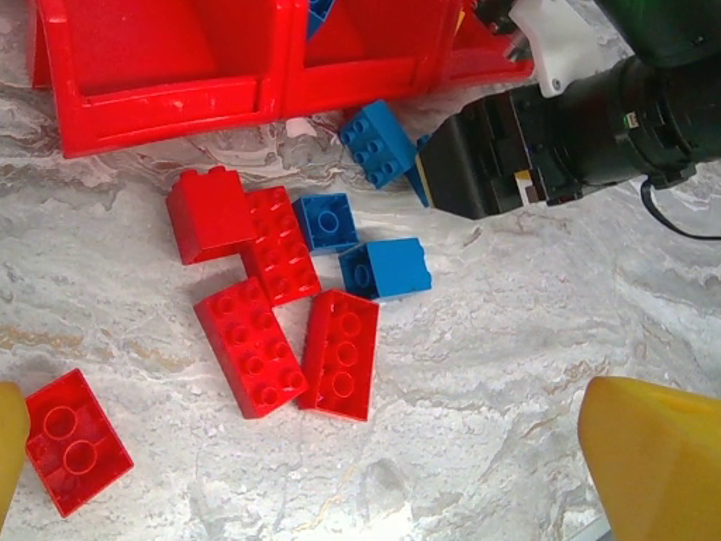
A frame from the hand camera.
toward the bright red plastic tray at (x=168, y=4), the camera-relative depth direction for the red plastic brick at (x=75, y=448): farther
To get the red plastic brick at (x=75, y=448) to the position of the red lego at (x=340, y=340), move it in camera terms 4 inches right, 1 inch up and 3 inches forward.
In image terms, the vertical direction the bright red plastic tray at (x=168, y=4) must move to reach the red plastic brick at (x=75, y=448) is down.
